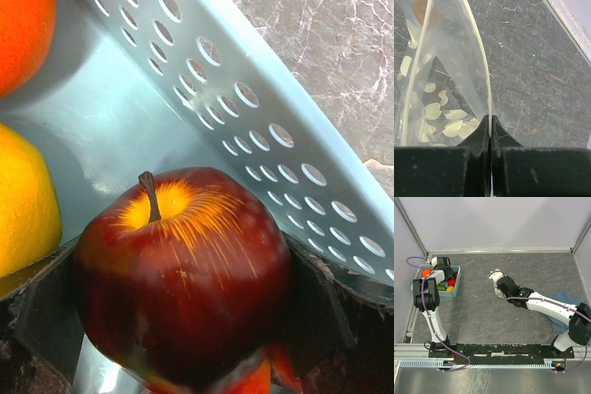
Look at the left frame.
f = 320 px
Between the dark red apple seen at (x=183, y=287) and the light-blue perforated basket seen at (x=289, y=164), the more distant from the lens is the light-blue perforated basket.
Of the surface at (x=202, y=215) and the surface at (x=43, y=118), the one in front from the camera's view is the surface at (x=202, y=215).
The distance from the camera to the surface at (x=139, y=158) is 15 cm.
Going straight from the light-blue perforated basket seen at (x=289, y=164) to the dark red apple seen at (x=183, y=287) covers 5 cm.
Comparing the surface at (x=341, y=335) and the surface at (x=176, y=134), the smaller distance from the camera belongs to the surface at (x=341, y=335).
